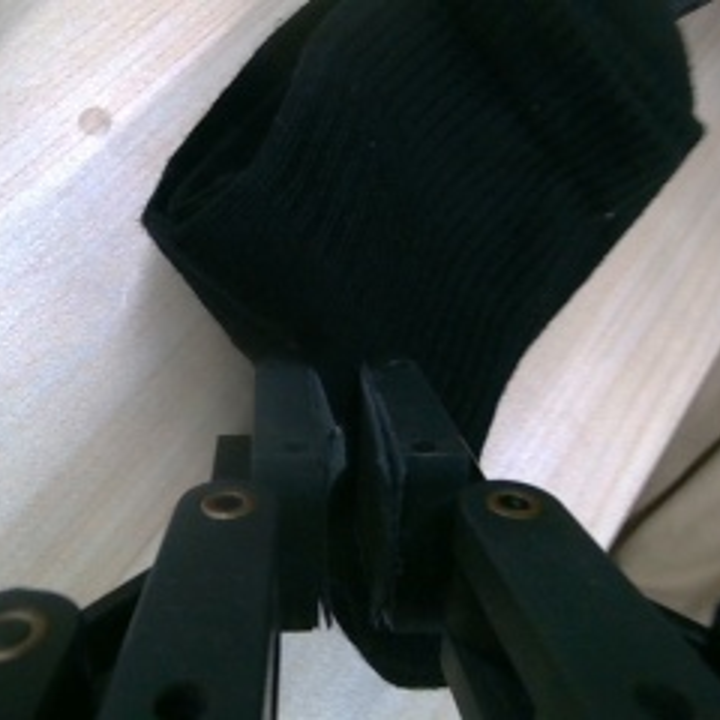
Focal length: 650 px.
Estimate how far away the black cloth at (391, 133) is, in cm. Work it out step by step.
Real span ≈ 7.6 cm
Edges: (267, 45), (585, 271)
Span in pixels = √((585 − 267)² + (271 − 45)²) = 390 px
Distance from the camera = focal length × real span / span in pixels = 650 × 7.6 / 390 = 12.7 cm
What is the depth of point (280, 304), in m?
0.10
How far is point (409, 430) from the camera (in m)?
0.08
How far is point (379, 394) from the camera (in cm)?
9.1
